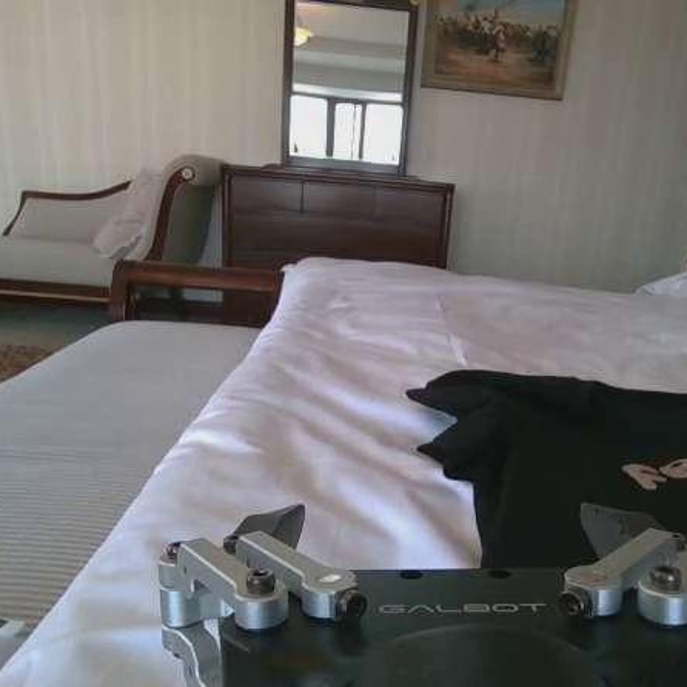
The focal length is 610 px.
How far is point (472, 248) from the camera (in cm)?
361.4
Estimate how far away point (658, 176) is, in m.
3.561
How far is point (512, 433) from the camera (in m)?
0.486
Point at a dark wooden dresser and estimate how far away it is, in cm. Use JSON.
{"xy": [287, 214], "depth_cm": 302.8}
